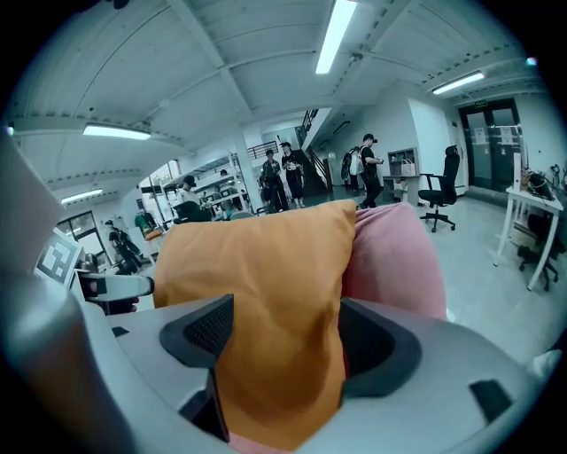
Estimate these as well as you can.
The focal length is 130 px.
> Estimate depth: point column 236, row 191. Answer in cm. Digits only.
275.9
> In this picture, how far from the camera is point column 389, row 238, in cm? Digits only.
16.7
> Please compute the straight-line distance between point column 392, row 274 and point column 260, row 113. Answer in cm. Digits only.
352.7
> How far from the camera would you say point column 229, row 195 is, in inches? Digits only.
102.0
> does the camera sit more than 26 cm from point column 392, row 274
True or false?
false
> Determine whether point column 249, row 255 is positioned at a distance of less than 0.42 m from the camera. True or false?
true
